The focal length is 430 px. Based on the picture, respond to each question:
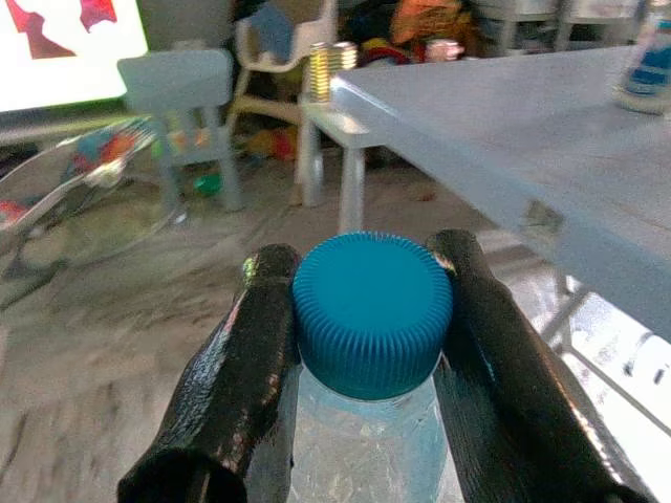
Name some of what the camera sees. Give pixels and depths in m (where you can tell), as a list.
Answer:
- blue cap (371, 312): 0.073 m
- small pale chair (187, 100)

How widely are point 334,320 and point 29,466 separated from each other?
1131mm

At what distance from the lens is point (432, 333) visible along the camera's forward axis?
7.2 cm

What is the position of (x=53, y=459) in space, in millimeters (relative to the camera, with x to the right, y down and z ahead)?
(-593, 451, 900)

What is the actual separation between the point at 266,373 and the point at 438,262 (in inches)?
1.64

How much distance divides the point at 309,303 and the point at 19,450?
116.5 centimetres

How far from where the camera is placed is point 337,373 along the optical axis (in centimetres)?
7.4

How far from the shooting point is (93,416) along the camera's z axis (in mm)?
976

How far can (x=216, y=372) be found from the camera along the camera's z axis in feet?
0.198

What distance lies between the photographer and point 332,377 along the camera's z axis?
0.245ft

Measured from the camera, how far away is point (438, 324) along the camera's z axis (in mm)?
73

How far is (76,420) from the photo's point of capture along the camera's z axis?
3.175 ft

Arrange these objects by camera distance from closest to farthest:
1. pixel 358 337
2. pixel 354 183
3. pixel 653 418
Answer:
pixel 358 337
pixel 653 418
pixel 354 183

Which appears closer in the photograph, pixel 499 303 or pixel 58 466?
pixel 499 303

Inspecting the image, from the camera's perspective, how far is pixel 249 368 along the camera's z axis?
6.0 cm

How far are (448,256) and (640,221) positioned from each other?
213mm

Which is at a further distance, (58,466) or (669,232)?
(58,466)

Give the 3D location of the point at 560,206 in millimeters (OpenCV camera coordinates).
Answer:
(138, -24, 259)
